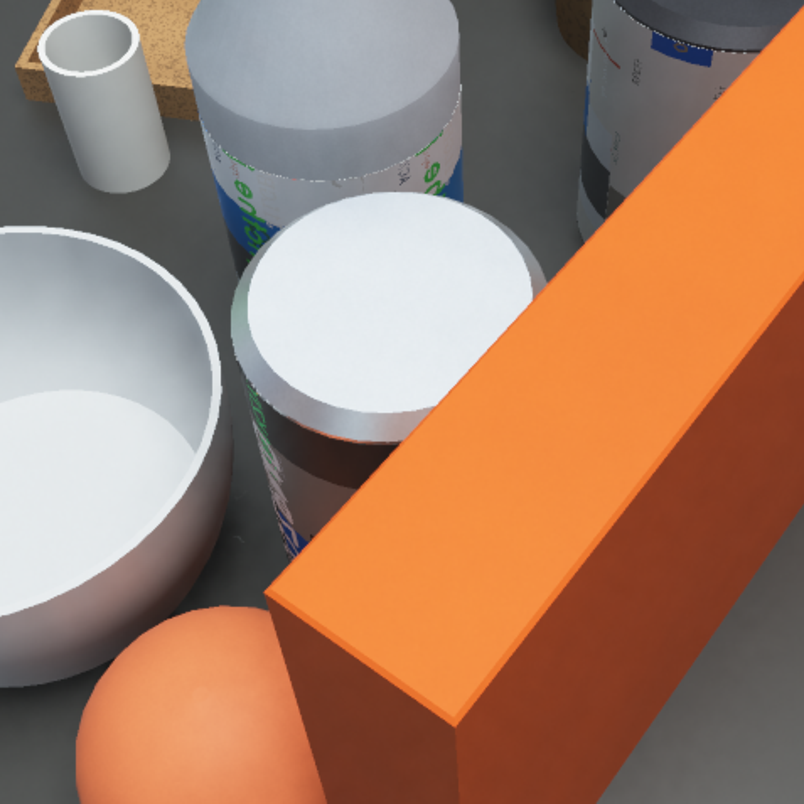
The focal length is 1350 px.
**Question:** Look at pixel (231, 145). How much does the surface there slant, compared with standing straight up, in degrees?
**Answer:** 0°

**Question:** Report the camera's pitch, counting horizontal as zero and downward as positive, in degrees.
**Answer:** 55°

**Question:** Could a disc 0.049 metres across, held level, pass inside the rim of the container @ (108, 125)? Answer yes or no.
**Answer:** no

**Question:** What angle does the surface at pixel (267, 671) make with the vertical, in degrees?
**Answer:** 66°

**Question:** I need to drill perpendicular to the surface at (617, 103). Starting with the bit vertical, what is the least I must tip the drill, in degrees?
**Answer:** 90°

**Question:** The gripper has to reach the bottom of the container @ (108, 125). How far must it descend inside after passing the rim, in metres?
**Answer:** 0.043 metres

